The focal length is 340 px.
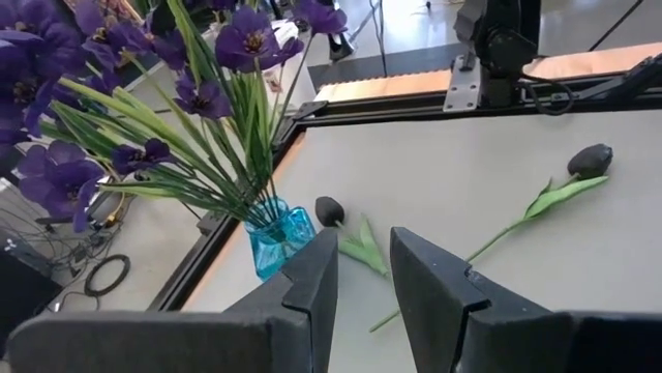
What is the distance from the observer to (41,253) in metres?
2.184

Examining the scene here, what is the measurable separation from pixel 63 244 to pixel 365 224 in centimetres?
274.8

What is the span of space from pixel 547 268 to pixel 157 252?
6.848ft

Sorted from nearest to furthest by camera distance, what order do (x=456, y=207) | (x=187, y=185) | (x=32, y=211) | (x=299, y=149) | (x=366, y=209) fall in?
(x=187, y=185) → (x=456, y=207) → (x=366, y=209) → (x=299, y=149) → (x=32, y=211)

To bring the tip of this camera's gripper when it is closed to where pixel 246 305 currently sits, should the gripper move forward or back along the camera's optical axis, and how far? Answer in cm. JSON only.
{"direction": "back", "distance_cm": 4.9}

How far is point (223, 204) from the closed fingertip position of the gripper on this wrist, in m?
0.187

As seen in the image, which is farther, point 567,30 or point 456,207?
point 567,30

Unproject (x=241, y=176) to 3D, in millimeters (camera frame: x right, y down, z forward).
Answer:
(-71, -10, 260)

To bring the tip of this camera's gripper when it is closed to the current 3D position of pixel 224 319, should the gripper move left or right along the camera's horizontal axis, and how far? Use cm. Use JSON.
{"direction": "left", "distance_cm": 2.1}

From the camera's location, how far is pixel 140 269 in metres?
1.910

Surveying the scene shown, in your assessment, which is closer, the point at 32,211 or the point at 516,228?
the point at 516,228

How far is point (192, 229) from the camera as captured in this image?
2.011m

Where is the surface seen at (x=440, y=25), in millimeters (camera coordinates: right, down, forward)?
(947, -1462, 2964)

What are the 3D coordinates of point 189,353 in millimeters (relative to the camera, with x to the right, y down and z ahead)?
(-15, 17, 35)

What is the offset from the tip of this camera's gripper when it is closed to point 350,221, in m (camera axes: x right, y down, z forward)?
(0.012, 0.023, 0.338)

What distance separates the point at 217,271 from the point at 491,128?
0.435 m

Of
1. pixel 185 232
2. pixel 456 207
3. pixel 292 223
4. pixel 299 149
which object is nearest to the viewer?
pixel 292 223

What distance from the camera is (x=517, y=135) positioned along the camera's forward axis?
45.1 cm

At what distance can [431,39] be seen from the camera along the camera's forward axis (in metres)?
2.812

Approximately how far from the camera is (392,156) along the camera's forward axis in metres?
0.509

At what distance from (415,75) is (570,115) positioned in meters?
0.310

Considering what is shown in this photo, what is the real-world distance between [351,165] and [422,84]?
9.28 inches

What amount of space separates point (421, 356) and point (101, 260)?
2.531 meters

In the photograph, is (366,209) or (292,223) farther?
(366,209)

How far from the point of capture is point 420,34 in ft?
9.690

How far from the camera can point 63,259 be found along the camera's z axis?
2.215m

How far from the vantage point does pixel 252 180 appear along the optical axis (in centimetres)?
26.9
